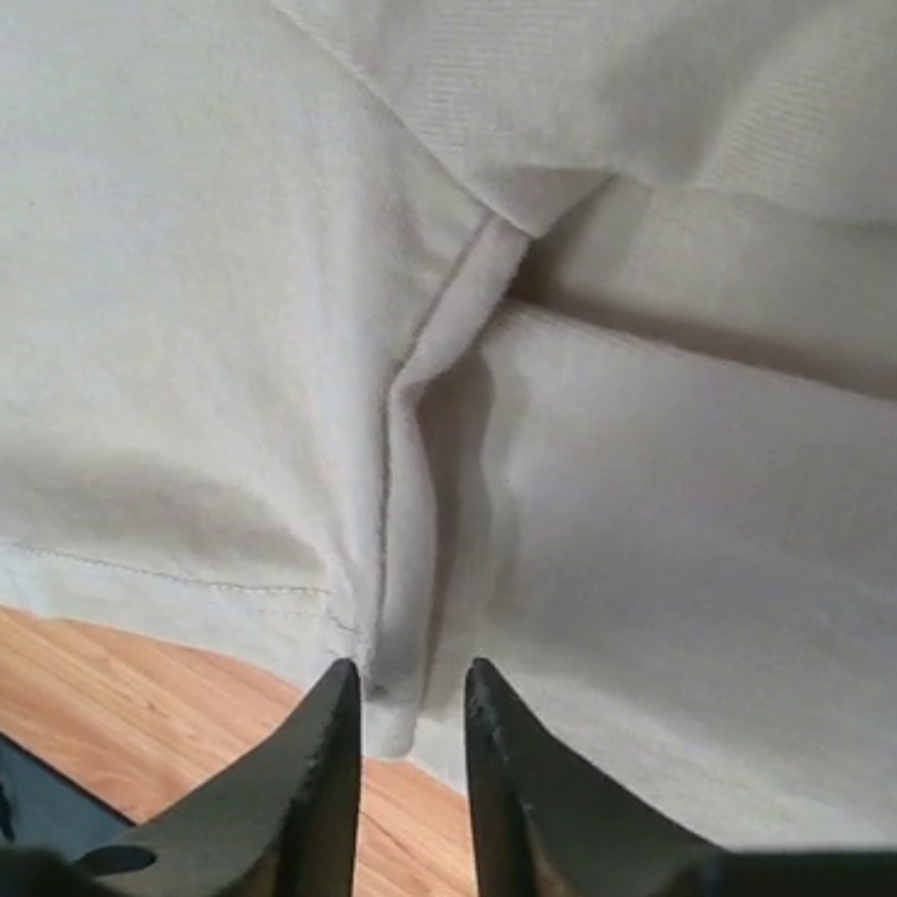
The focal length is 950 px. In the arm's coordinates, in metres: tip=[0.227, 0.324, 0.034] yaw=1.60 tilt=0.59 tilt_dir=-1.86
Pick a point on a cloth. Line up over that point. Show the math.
Cloth: at (125, 305)
Spot straight below the gripper: (429, 668)
Offset right in the picture ≈ -0.060 m
Offset up in the picture ≈ 0.046 m
Picture right, in the arm's axes = (cos(yaw), sin(yaw)) = (cos(1.60), sin(1.60)) = (-0.029, 1.000)
Picture up, in the arm's axes = (-sin(yaw), cos(yaw)) = (-1.000, -0.029)
Move = offset right × picture right + offset up × picture up = -0.060 × (-0.029, 1.000) + 0.046 × (-1.000, -0.029) = (-0.044, -0.061) m
New position = tip + move = (0.227, 0.324) + (-0.044, -0.061) = (0.183, 0.263) m
Length of the move = √((-0.044)² + (-0.061)²) = 0.075 m
Lined up to begin with (within 0.02 m)? 0.075 ≥ 0.02, so no
